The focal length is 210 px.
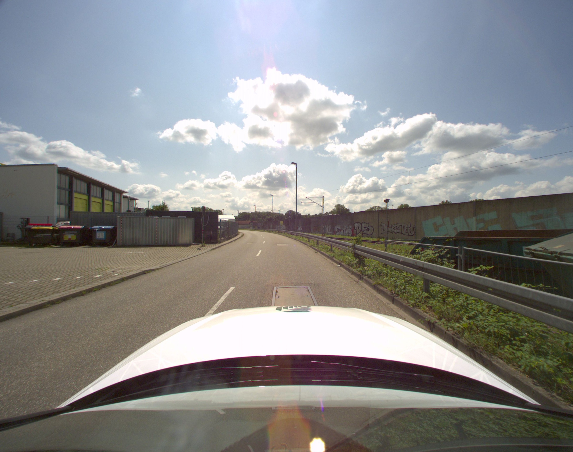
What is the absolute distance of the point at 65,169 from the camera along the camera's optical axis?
18725 mm

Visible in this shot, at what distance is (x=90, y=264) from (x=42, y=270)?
1.27 m

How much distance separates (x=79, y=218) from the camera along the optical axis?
1705 cm

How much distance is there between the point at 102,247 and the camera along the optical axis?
14.8 meters

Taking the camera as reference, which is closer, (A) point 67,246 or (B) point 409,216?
(A) point 67,246

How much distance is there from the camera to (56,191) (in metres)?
18.4

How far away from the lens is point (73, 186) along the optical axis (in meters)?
20.6

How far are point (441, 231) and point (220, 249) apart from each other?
2179cm

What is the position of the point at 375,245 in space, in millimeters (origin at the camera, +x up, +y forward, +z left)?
(-1794, 18514, -7368)

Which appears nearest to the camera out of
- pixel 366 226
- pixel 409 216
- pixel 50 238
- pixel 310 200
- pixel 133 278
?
pixel 133 278

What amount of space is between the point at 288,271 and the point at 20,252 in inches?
605

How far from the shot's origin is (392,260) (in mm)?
5215

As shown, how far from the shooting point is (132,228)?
1608 centimetres

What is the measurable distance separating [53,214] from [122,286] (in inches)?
788

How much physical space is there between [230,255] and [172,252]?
4.03 metres

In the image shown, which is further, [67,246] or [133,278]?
[67,246]

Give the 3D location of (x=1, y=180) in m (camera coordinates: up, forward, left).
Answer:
(3.46, 17.15, 23.09)

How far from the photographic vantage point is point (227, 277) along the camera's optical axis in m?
6.77

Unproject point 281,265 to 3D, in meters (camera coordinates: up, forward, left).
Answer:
(-1.59, 8.47, 0.37)

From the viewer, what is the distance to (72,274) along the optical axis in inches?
267

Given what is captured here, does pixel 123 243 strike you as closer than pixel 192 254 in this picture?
No

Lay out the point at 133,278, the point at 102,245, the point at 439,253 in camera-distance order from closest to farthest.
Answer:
the point at 439,253
the point at 133,278
the point at 102,245

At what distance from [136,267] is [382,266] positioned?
868cm
